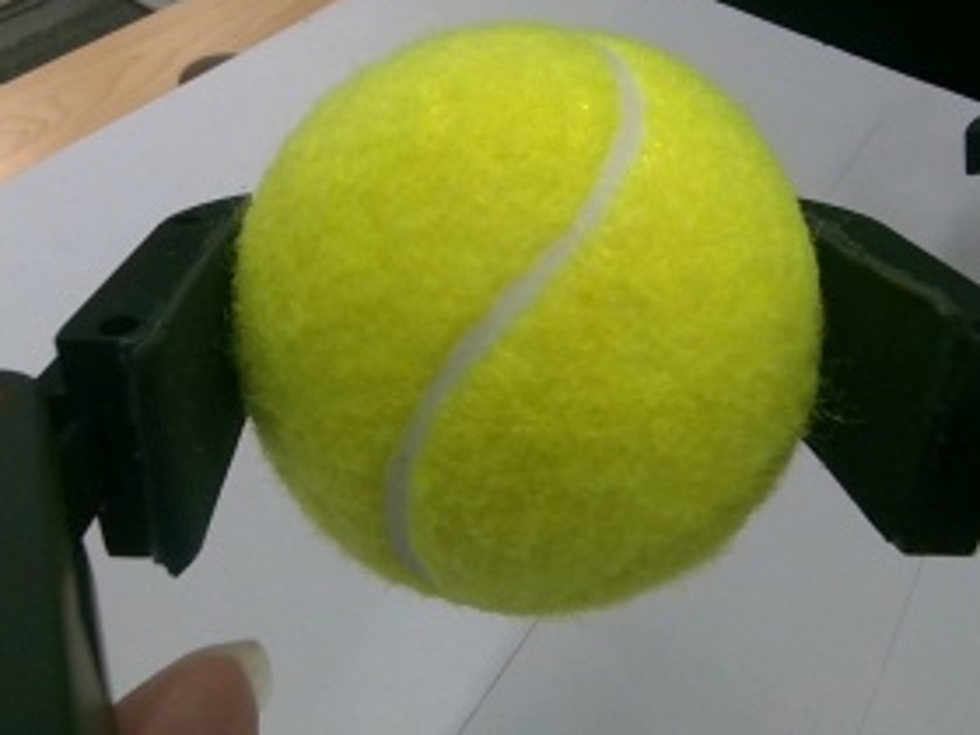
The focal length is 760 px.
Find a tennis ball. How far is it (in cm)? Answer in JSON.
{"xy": [530, 313], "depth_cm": 7.3}
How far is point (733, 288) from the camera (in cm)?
7.7
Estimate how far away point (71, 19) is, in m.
1.74
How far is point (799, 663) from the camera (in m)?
0.23
